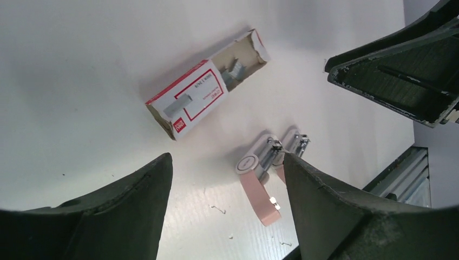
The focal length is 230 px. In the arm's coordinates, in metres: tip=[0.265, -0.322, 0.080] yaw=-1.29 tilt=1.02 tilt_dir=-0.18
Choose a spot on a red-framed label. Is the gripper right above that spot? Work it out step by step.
Red-framed label: pixel (197, 98)
Where the gripper would land: (181, 150)
Error right in the picture ≈ 0.008 m
Error up in the picture ≈ 0.045 m
Picture right, in the arm's axes = (cos(yaw), sin(yaw)) = (cos(-1.29), sin(-1.29)) = (0.277, -0.961)
Picture up, in the arm's axes = (-sin(yaw), cos(yaw)) = (0.961, 0.277)
Move = error right × picture right + error up × picture up = 0.008 × (0.277, -0.961) + 0.045 × (0.961, 0.277) = (0.045, 0.005) m
Goal = tip + move = (0.265, -0.322) + (0.045, 0.005) = (0.310, -0.317) m
Length of the move = √(0.045² + 0.005²) = 0.045 m
Lined up (within 0.02 m)? 0.045 ≥ 0.02, so no
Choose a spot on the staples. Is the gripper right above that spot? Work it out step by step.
Staples: pixel (235, 68)
Where the gripper would land: (181, 150)
Error right in the picture ≈ 0.056 m
Error up in the picture ≈ 0.079 m
Picture right, in the arm's axes = (cos(yaw), sin(yaw)) = (cos(-1.29), sin(-1.29)) = (0.277, -0.961)
Picture up, in the arm's axes = (-sin(yaw), cos(yaw)) = (0.961, 0.277)
Move = error right × picture right + error up × picture up = 0.056 × (0.277, -0.961) + 0.079 × (0.961, 0.277) = (0.091, -0.032) m
Goal = tip + move = (0.265, -0.322) + (0.091, -0.032) = (0.356, -0.354) m
Length of the move = √(0.091² + (-0.032)²) = 0.096 m
Lined up (within 0.02 m)? 0.096 ≥ 0.02, so no
